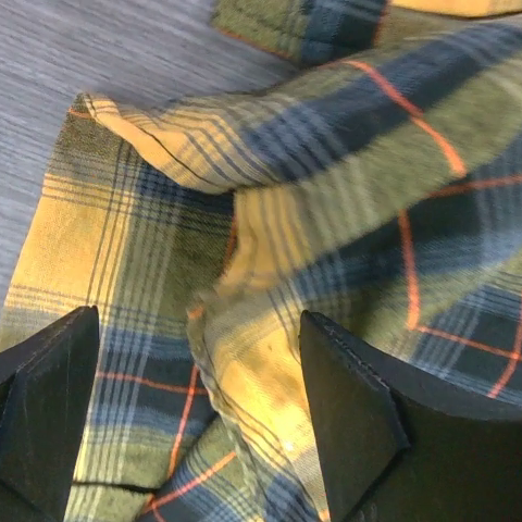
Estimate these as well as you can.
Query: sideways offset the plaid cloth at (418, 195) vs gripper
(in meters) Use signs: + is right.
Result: 0.056
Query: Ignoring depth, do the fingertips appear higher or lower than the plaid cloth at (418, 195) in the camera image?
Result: lower
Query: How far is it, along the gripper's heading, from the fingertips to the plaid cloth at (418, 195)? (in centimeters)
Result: 0.7
